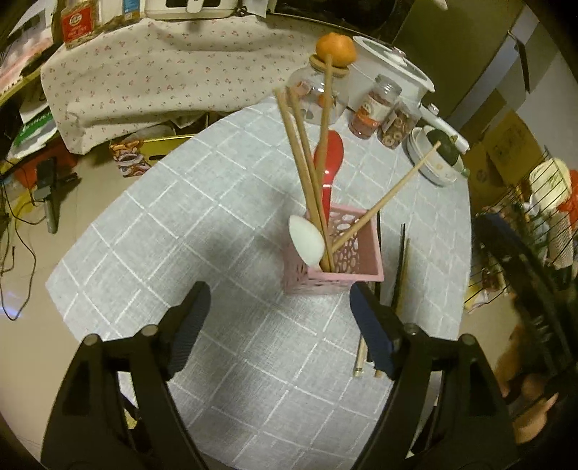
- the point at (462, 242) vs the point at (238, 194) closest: the point at (238, 194)
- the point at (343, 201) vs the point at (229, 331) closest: the point at (229, 331)
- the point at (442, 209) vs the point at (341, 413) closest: the point at (341, 413)
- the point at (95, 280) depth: 202 millimeters
